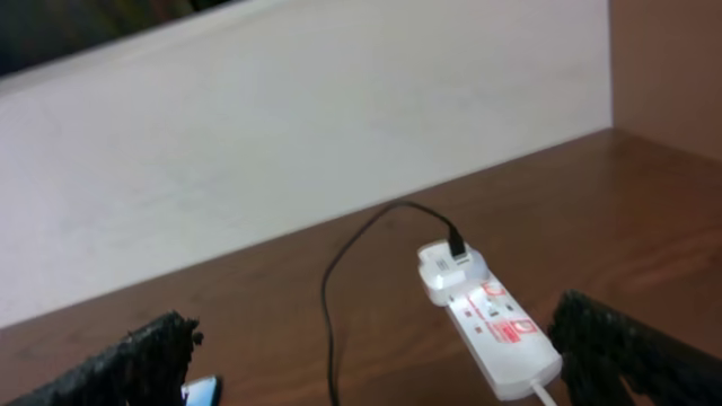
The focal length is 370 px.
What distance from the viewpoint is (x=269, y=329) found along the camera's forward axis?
0.463m

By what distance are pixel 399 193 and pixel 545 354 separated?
1.331ft

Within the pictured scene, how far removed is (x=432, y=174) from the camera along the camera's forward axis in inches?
26.62

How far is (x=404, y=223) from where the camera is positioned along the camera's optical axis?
0.594 meters

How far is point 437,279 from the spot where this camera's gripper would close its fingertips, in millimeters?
303

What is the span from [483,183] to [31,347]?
77.6 cm

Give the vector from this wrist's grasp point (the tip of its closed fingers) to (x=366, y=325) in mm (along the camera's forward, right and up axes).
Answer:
(333, 10, -110)

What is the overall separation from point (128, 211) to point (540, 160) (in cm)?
72.3

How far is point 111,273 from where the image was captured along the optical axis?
0.652m

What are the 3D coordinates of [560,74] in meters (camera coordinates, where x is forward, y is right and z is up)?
(0.636, 0.355, 0.221)

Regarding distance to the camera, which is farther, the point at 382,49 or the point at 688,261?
the point at 382,49

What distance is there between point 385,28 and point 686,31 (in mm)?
412

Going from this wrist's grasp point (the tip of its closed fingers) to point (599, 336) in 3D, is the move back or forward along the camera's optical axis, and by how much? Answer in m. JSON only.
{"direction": "back", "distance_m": 0.018}

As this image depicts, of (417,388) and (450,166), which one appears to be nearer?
(417,388)

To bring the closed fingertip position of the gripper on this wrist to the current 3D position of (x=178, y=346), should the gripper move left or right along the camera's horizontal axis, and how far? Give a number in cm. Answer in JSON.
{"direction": "left", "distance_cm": 4.4}

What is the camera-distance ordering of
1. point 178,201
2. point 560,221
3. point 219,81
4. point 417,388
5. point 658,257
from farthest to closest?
1. point 178,201
2. point 219,81
3. point 560,221
4. point 658,257
5. point 417,388

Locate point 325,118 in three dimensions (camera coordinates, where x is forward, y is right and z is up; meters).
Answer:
(0.602, -0.052, 0.135)

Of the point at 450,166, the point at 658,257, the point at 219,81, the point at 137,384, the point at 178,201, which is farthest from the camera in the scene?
the point at 450,166

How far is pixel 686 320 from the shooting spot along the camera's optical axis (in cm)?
32.8

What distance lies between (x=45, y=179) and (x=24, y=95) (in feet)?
0.422

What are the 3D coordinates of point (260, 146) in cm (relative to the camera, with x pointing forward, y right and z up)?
(60.2, -16.0, 9.1)

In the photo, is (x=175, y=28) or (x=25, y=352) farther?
(x=25, y=352)

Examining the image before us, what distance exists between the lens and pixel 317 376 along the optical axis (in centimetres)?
38.3

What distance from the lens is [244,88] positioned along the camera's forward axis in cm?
56.2

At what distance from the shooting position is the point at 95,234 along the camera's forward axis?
2.026 ft

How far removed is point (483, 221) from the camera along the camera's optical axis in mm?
544

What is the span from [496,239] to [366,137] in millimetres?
270
